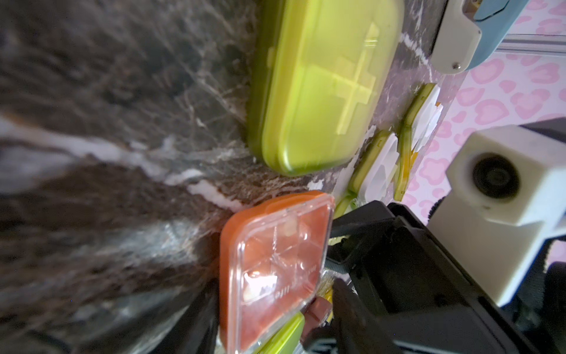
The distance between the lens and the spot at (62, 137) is four centimetres.
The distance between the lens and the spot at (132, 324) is seven centimetres.
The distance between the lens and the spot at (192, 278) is nine centimetres.
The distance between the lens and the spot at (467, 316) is nine centimetres.
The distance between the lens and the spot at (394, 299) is fourteen centimetres.
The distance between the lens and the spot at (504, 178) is nine centimetres.
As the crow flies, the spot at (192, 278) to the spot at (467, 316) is thirteen centimetres.
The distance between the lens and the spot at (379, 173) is nineteen centimetres.
